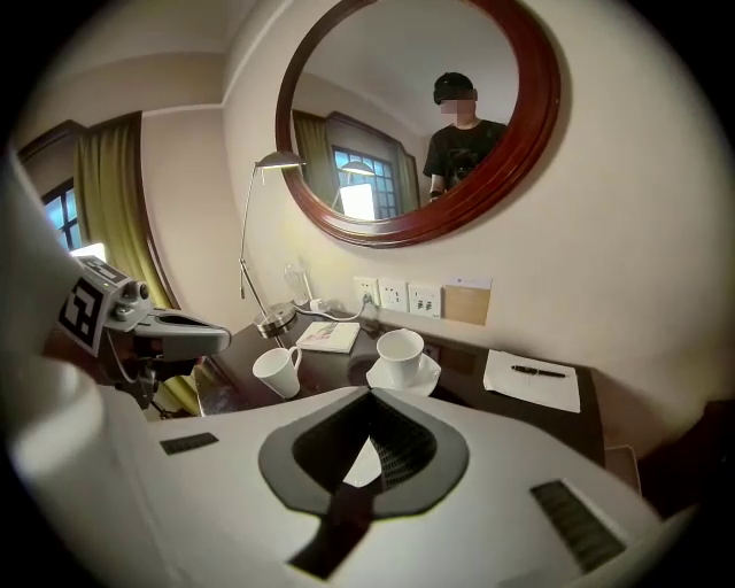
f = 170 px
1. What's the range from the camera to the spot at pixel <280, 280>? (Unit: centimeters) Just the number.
93.8
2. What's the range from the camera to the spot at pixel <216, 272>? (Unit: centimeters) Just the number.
92.6
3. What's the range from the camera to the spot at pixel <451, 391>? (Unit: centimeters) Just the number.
29.4
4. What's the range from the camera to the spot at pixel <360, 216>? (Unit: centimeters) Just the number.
42.6
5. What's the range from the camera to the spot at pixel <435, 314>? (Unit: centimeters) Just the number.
42.6
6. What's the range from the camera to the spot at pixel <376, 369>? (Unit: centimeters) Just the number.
36.8
